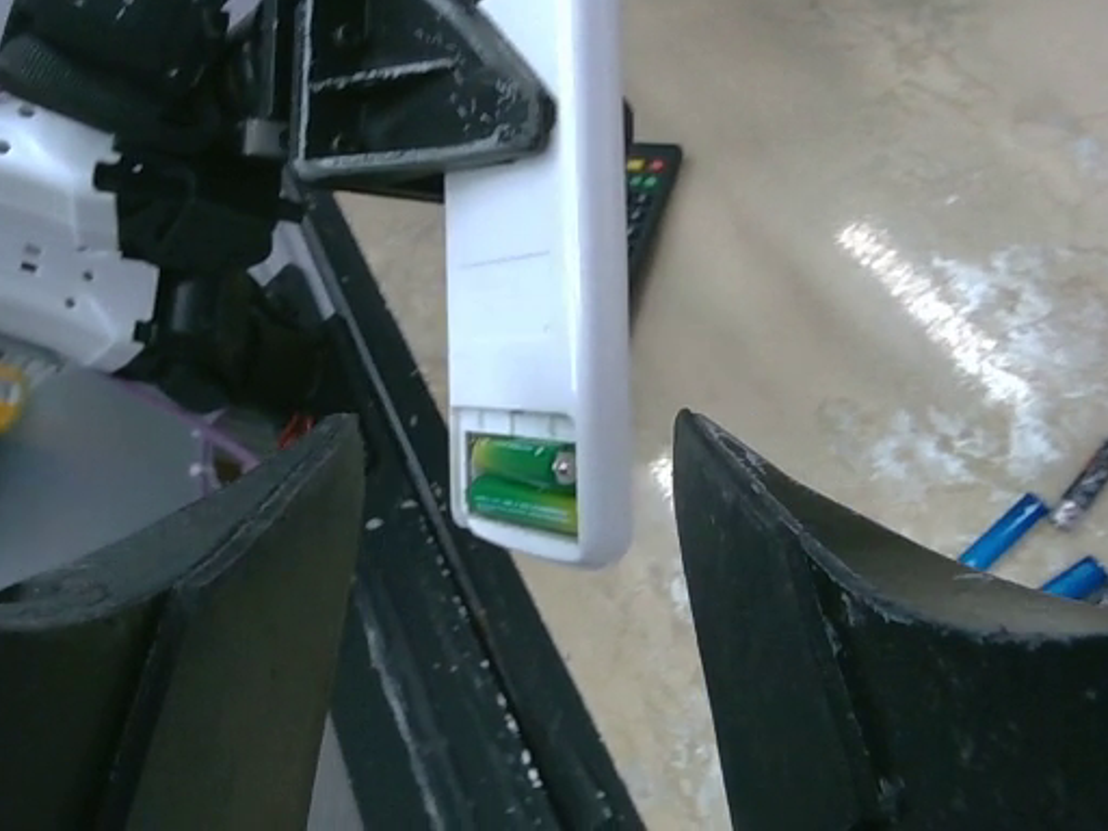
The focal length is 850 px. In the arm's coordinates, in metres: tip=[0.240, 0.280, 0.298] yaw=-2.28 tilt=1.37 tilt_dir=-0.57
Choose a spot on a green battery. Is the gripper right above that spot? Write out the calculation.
Green battery: at (494, 496)
Where the gripper would land: (600, 467)
Error right in the picture ≈ -0.033 m
Error up in the picture ≈ 0.001 m
Picture right, in the arm's axes = (cos(yaw), sin(yaw)) = (cos(-2.28), sin(-2.28)) = (-0.651, -0.759)
Picture up, in the arm's axes = (-sin(yaw), cos(yaw)) = (0.759, -0.651)
Move = error right × picture right + error up × picture up = -0.033 × (-0.651, -0.759) + 0.001 × (0.759, -0.651) = (0.022, 0.024) m
New position = tip + move = (0.240, 0.280) + (0.022, 0.024) = (0.262, 0.304) m
Length of the move = √(0.022² + 0.024²) = 0.033 m
Lined up (within 0.02 m)? 0.033 ≥ 0.02, so no
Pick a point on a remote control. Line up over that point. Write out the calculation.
Remote control: at (652, 161)
Where the gripper would land: (600, 467)
Error right in the picture ≈ -0.082 m (measured in the arm's xy plane; from this camera angle, the point appears right of the landing spot)
Error up in the picture ≈ 0.250 m
Picture right, in the arm's axes = (cos(yaw), sin(yaw)) = (cos(-2.28), sin(-2.28)) = (-0.651, -0.759)
Picture up, in the arm's axes = (-sin(yaw), cos(yaw)) = (0.759, -0.651)
Move = error right × picture right + error up × picture up = -0.082 × (-0.651, -0.759) + 0.250 × (0.759, -0.651) = (0.243, -0.101) m
New position = tip + move = (0.240, 0.280) + (0.243, -0.101) = (0.483, 0.179) m
Length of the move = √(0.243² + (-0.101)²) = 0.263 m
Already lined up (within 0.02 m)? 0.263 ≥ 0.02, so no
